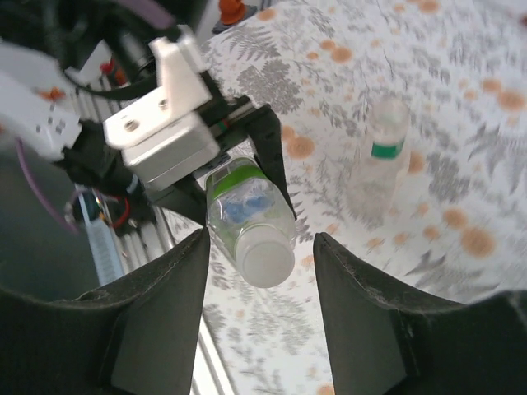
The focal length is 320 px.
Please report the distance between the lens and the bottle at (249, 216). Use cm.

19.8 cm.

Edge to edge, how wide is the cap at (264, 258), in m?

0.032 m.

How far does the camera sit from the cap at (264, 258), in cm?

17.6 cm.

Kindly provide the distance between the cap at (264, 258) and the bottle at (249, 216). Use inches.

1.3 in.

